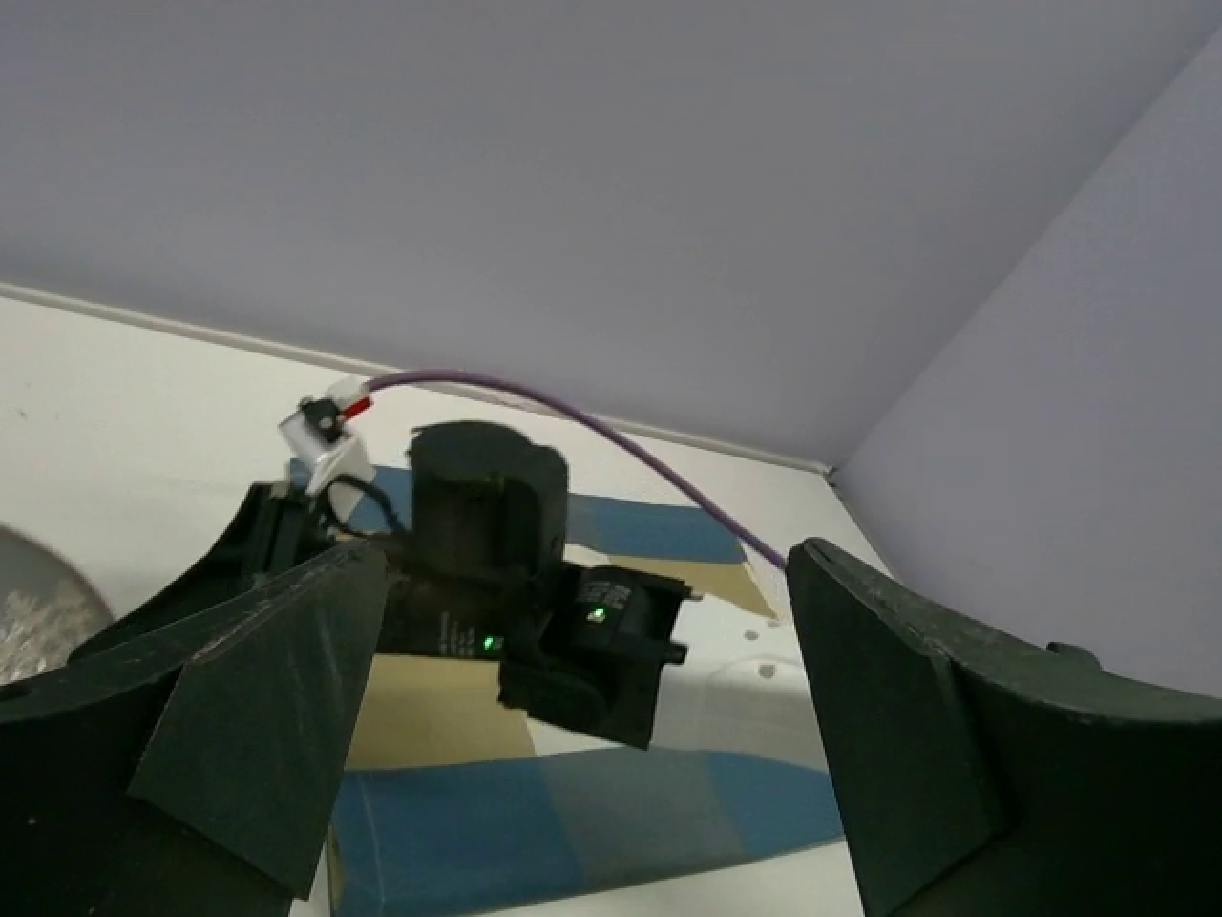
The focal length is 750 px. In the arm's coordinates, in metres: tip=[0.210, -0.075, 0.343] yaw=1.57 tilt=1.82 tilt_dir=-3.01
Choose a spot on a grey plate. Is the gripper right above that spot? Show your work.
Grey plate: pixel (52, 610)
Going straight down, the gripper lands: below the picture
Gap right in the picture ≈ -0.164 m
Gap up in the picture ≈ 0.143 m
Picture right, in the arm's axes = (cos(yaw), sin(yaw)) = (cos(1.57), sin(1.57)) = (0.001, 1.000)
Picture up, in the arm's axes = (-sin(yaw), cos(yaw)) = (-1.000, 0.001)
Move = gap right * picture right + gap up * picture up = -0.164 * (0.001, 1.000) + 0.143 * (-1.000, 0.001) = (-0.143, -0.164) m
Goal = tip + move = (0.210, -0.075) + (-0.143, -0.164) = (0.067, -0.239) m
Length of the move = sqrt((-0.143)^2 + (-0.164)^2) = 0.218 m
Lined up (within 0.02 m)? 0.218 >= 0.02, so no
